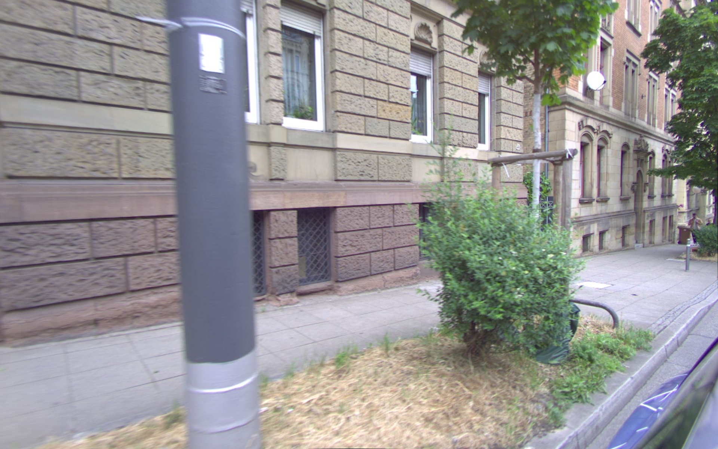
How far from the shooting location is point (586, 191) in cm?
1366

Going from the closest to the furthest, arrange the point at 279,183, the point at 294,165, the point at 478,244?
the point at 478,244 < the point at 279,183 < the point at 294,165

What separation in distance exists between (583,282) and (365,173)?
5.37 metres

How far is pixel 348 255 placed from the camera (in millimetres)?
5965

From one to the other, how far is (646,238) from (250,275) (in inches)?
802

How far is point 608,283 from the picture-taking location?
8.03 metres

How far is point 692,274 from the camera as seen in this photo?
9.99 metres

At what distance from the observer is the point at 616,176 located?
1491 centimetres

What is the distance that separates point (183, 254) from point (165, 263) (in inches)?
7.8

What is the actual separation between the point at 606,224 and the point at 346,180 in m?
12.6

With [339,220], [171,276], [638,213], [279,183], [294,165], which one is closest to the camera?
[171,276]

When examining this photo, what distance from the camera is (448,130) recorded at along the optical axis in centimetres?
300

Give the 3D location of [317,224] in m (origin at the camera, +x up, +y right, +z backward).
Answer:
(-0.06, -0.58, -5.78)

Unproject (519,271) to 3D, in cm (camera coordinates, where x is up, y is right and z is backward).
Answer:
(-121, 407, -913)

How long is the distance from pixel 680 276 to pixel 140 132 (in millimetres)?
12232

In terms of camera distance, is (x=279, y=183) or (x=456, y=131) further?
(x=279, y=183)

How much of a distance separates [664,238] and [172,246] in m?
25.0

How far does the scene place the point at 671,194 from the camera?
2162cm

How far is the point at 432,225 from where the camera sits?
9.47ft

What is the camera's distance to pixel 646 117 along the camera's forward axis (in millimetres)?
17554

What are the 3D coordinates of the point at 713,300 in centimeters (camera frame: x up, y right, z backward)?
(-140, 651, -673)

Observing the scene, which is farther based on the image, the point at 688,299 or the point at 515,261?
the point at 515,261
